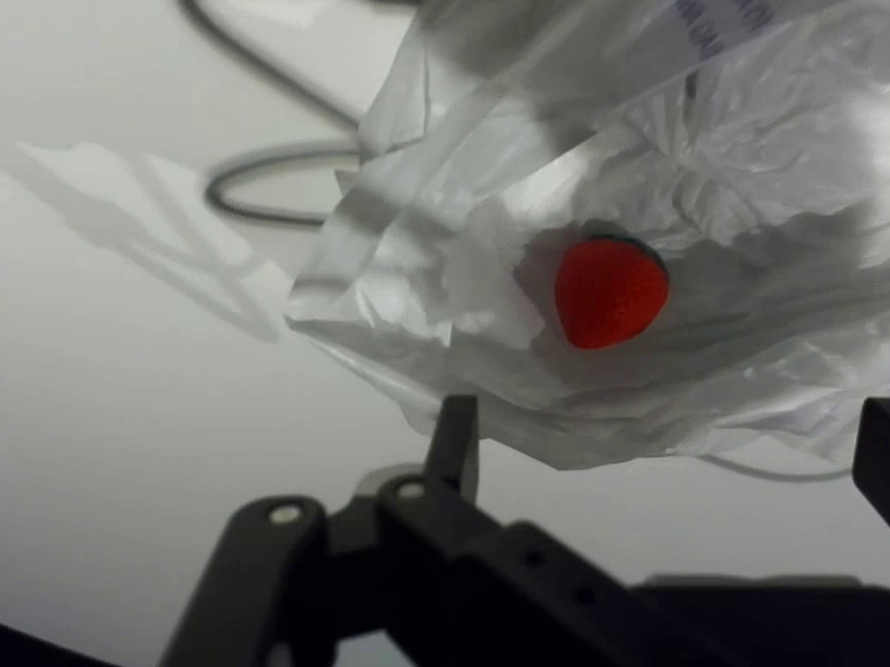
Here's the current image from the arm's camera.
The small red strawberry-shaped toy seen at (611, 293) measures 45 mm across.
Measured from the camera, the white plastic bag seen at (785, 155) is 265 mm away.
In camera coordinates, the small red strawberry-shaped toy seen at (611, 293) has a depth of 263 mm.
